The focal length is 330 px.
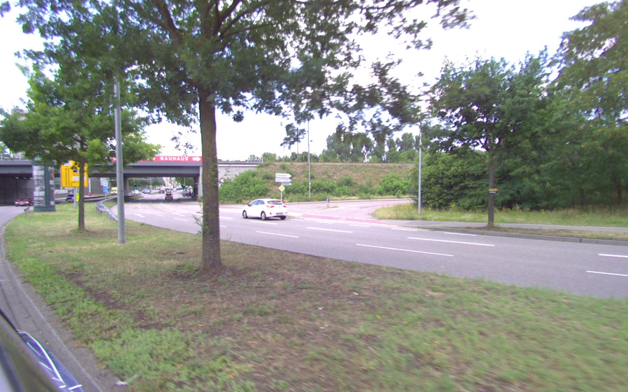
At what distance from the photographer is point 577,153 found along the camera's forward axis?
792 inches

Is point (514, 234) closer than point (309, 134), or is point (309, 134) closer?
point (309, 134)

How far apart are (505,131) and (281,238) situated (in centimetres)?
1035

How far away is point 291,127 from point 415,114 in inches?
82.1

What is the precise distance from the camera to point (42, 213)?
2814 centimetres

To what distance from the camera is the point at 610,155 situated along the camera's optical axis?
18051 millimetres

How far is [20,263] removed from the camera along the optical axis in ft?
23.2

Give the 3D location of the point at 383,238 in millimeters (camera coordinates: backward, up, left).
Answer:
(-13964, -1741, -2946)

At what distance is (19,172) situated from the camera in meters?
52.1

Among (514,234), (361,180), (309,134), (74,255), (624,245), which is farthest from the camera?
(361,180)

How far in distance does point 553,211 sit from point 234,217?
2486 centimetres

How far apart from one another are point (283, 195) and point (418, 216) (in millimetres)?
27968

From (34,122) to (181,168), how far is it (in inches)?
1903

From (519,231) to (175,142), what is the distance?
14.9 metres

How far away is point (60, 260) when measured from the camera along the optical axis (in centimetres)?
760

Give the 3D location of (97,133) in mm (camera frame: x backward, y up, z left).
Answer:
(-12298, 2286, 8149)

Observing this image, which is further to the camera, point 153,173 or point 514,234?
point 153,173

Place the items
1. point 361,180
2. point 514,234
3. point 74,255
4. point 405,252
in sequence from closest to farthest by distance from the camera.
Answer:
point 74,255, point 405,252, point 514,234, point 361,180

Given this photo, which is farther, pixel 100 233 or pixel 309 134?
pixel 100 233

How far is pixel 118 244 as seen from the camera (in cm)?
1019

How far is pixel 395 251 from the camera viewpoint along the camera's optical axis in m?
10.2

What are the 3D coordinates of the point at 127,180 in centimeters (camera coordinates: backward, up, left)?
(-7900, 351, 4481)

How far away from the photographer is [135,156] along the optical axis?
12910mm
